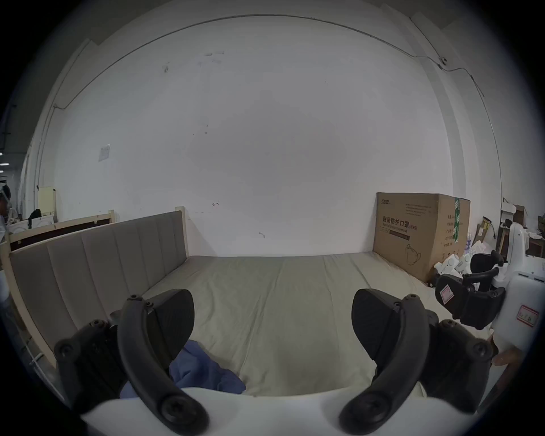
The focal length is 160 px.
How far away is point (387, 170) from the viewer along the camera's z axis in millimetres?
1084

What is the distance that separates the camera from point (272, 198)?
1113mm

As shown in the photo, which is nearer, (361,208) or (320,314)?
(320,314)

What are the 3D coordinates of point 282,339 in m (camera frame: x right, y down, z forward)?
(0.029, 0.374, 0.409)

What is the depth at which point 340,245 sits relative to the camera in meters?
1.171

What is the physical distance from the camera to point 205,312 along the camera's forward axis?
0.520 m

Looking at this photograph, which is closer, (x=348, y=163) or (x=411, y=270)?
(x=411, y=270)

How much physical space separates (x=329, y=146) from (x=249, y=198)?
2.298 feet

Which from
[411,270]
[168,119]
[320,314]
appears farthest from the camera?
[168,119]

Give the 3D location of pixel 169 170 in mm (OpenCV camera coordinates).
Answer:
(-803, -377, 1059)

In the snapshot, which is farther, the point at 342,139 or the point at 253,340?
the point at 342,139

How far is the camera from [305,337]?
0.414 meters

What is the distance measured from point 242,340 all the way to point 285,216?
84.8cm

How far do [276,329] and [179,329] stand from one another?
496 millimetres

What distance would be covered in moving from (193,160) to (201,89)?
2.105ft

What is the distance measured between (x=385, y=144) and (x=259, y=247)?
133.3cm

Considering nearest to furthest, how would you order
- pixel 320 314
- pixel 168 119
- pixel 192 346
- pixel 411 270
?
pixel 192 346
pixel 320 314
pixel 411 270
pixel 168 119

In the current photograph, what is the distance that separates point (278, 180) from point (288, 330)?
0.907 metres

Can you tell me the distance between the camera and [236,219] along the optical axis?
112.7cm

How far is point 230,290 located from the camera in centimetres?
69.6

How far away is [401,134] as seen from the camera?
1.021m

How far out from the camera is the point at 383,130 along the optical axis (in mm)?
1027

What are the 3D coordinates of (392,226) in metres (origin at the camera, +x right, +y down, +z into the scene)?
(0.857, 0.058, 0.957)
